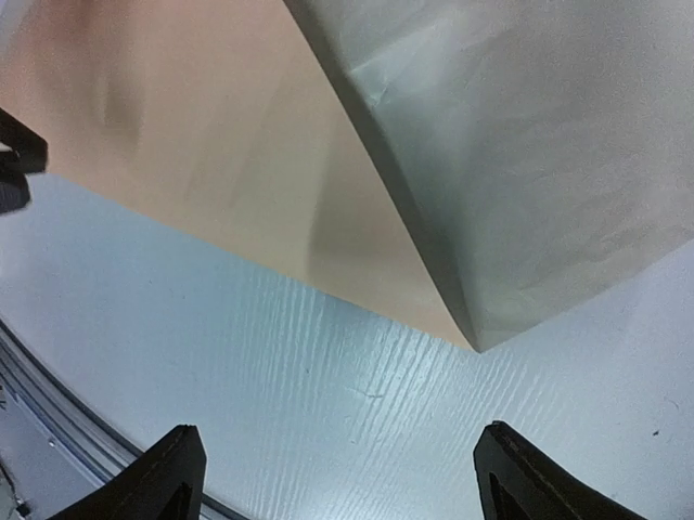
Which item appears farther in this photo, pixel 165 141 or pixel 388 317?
pixel 165 141

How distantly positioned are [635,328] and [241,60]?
8.90 inches

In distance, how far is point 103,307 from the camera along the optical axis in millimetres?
233

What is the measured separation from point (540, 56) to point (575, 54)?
1.6 cm

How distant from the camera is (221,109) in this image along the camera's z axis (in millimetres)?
174

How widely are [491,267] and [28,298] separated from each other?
15.63 inches

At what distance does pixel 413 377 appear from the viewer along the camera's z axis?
0.540ft

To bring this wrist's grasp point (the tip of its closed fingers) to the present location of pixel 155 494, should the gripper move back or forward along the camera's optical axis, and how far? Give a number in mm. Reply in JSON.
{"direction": "back", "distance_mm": 27}

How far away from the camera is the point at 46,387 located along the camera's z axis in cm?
28.5

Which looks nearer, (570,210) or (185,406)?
(570,210)

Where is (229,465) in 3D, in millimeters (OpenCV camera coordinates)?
(-73, 137, 217)

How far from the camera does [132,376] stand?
9.22 inches

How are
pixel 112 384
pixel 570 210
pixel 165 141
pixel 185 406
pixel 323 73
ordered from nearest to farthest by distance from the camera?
pixel 570 210 → pixel 323 73 → pixel 165 141 → pixel 185 406 → pixel 112 384

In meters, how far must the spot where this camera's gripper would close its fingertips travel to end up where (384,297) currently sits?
0.080

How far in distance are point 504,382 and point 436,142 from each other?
109 mm

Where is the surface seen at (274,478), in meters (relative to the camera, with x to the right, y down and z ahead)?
(-0.040, 0.137, 0.206)

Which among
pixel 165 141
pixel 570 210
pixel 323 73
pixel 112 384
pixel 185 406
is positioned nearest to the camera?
pixel 570 210

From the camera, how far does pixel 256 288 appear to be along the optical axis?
0.603ft

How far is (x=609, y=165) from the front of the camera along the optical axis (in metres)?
0.122

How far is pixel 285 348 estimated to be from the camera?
0.605ft

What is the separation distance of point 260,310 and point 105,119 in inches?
6.59

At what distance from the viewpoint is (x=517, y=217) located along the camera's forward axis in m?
0.139

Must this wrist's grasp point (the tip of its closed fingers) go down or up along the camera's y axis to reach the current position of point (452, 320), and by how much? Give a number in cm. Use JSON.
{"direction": "up", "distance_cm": 2.6}

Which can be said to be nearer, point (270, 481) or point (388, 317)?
point (388, 317)

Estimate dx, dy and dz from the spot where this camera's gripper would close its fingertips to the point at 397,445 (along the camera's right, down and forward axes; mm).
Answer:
(28, 43, 80)

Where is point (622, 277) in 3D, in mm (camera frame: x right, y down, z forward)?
(120, 7, 127)

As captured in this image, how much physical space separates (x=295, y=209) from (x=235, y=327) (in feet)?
0.239
